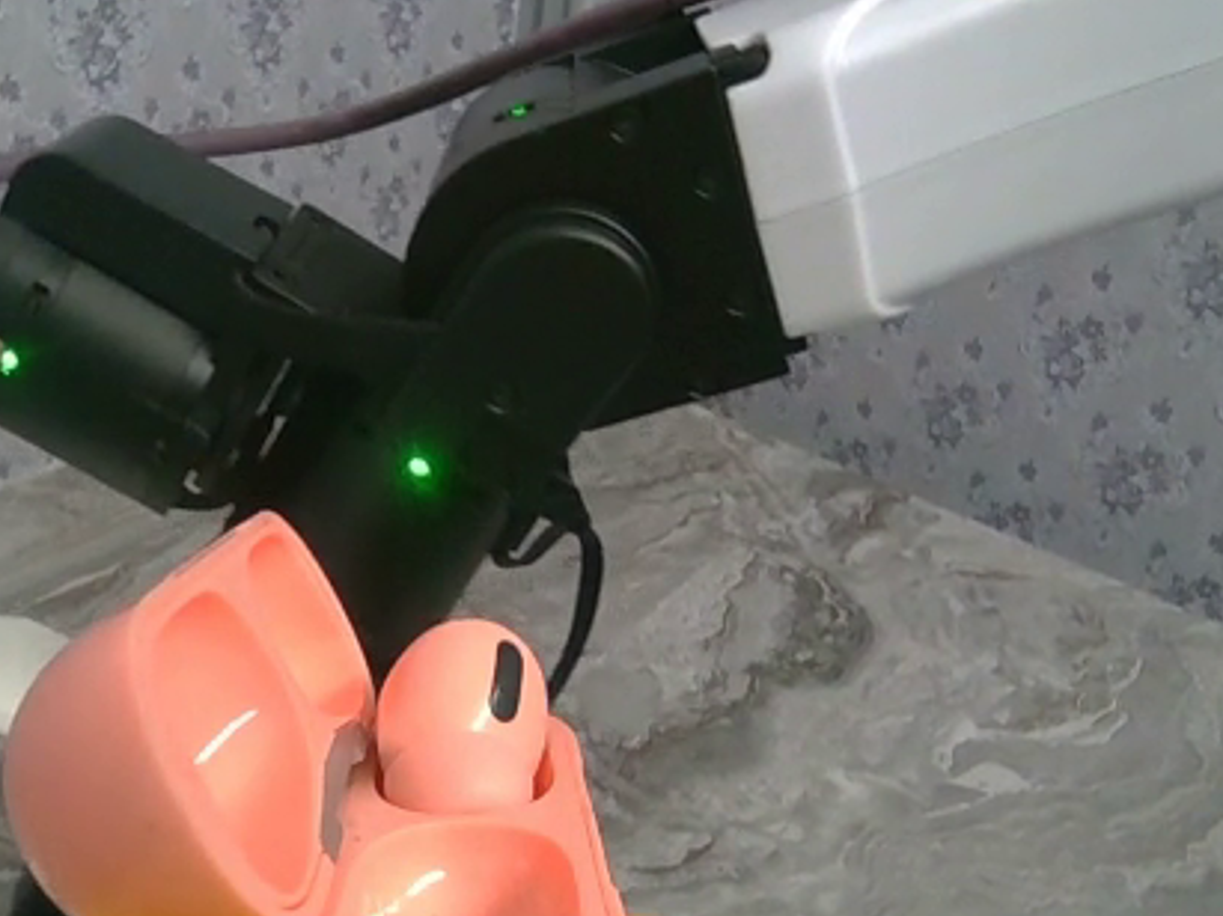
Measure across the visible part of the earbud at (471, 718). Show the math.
Real span ≈ 1.4 cm
Opposite edges: (376, 718), (546, 718)
Span in pixels = 546 − 376 = 170 px
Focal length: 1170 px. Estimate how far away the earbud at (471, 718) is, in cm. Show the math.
Depth = focal length × real span / span in pixels = 1170 × 1.4 / 170 = 9.6 cm
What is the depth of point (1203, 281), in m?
0.654
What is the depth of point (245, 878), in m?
0.063
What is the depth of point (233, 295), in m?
0.229
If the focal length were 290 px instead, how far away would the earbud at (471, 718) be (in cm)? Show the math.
Depth = focal length × real span / span in pixels = 290 × 1.4 / 170 = 2.4 cm
